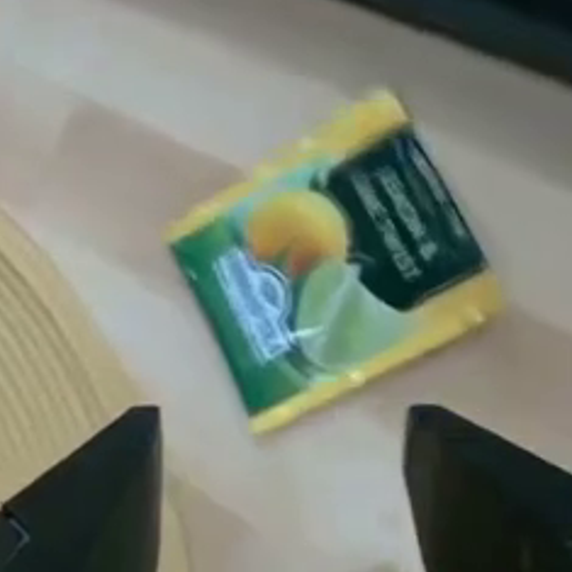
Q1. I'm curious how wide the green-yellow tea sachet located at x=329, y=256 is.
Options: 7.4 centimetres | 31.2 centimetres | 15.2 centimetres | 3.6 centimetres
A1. 7.4 centimetres

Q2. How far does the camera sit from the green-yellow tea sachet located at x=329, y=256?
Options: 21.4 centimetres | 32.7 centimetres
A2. 21.4 centimetres

